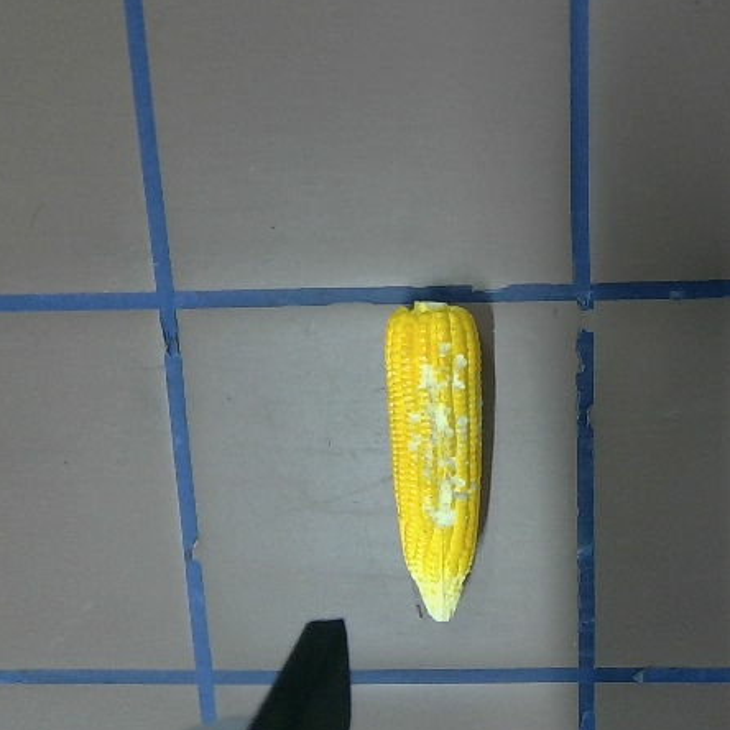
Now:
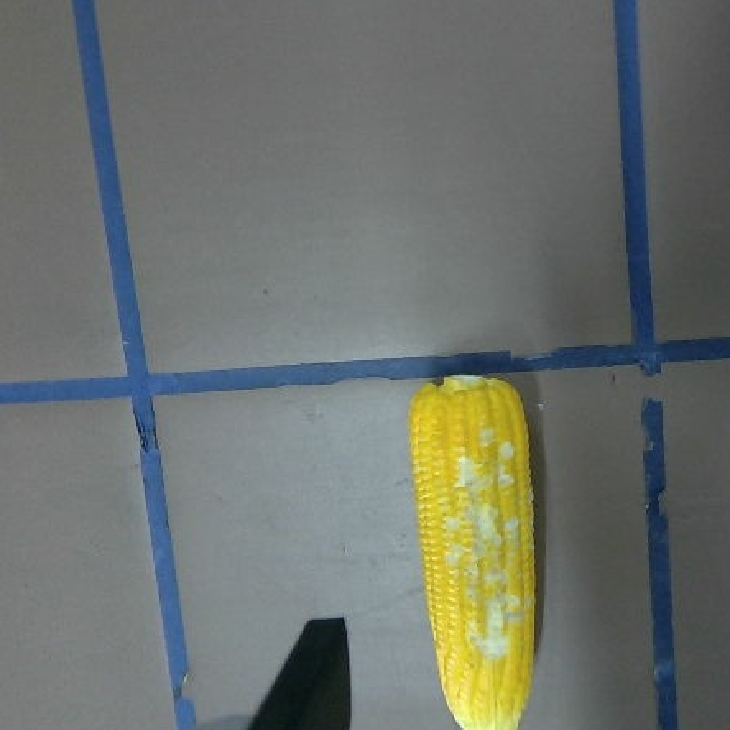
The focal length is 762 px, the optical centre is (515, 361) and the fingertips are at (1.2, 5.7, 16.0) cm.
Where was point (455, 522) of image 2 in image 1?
[416, 416]
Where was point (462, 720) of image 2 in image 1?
[417, 577]
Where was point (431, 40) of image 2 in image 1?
[416, 26]
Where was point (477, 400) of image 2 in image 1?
[438, 320]
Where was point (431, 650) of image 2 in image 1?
[396, 524]
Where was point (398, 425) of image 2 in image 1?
[378, 341]
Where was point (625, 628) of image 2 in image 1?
[555, 516]
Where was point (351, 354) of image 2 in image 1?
[341, 282]
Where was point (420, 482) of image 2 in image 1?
[391, 385]
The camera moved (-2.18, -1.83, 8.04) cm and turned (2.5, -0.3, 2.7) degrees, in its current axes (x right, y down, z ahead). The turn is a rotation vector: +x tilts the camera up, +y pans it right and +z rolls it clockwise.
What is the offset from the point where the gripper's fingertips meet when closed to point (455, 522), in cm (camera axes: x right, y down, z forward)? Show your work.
Same point in image 1: (416, 416)
Lens distortion: small
With the camera's turn undone = (416, 416) rotated by (-2.5, 0.3, -2.7) degrees = (423, 454)
Shift in y = 454 - 522 = -68 px
Pixels from centre = 454 - 361 = 93 px
Depth = (focal length * move down - pixels from centre * move ahead) / shift = (762 * (-1.83) - 93 * 8.04) / (-68) = (-1394.46 - 747.72) / (-68) = -2142.18 / (-68) = 31.5 cm
Right of the camera = (x - centre x) * depth / focal length = (455 - 515) * 31.5 / 762 = -2.5 cm
Down from the camera = (y - centre y) * depth / focal length = (522 - 361) * 31.5 / 762 = 6.7 cm
Offset = (right, down, depth) - fingertips = (-2.5, 6.7, 31.5) - (1.2, 5.7, 16.0) = (-3.7, 1.0, 15.5) cm
Would closing now pinch that exact spot? no
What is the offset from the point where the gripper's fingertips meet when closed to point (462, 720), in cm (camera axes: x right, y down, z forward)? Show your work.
Same point in image 1: (417, 577)
Lens distortion: small
With the camera's turn undone = (417, 577) rotated by (-2.5, 0.3, -2.7) degrees = (431, 618)
Shift in y = 618 - 720 = -102 px
Pixels from centre = 618 - 361 = 257 px
Depth = (focal length * move down - pixels from centre * move ahead) / shift = (762 * (-1.83) - 257 * 8.04) / (-102) = (-1394.46 - 2066.28) / (-102) = -3460.74 / (-102) = 33.9 cm
Right of the camera = (x - centre x) * depth / focal length = (462 - 515) * 33.9 / 762 = -2.4 cm
Down from the camera = (y - centre y) * depth / focal length = (720 - 361) * 33.9 / 762 = 16.0 cm
Offset = (right, down, depth) - fingertips = (-2.4, 16.0, 33.9) - (1.2, 5.7, 16.0) = (-3.6, 10.3, 17.9) cm
Would closing now pinch that exact spot? no
